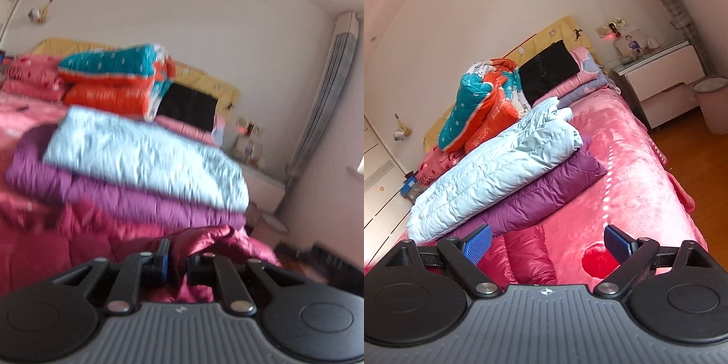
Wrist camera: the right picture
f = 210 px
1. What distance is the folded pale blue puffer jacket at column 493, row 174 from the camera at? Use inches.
14.8 inches, roughly.
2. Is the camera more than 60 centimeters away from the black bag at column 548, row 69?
Yes.
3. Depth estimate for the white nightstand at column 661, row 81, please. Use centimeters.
Depth: 100.5 centimeters.
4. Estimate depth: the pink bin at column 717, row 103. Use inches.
28.7 inches, roughly.
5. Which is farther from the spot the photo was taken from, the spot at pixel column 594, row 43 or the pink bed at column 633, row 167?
Probably the spot at pixel column 594, row 43.
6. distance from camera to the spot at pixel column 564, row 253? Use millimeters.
Somewhere near 261 millimeters.
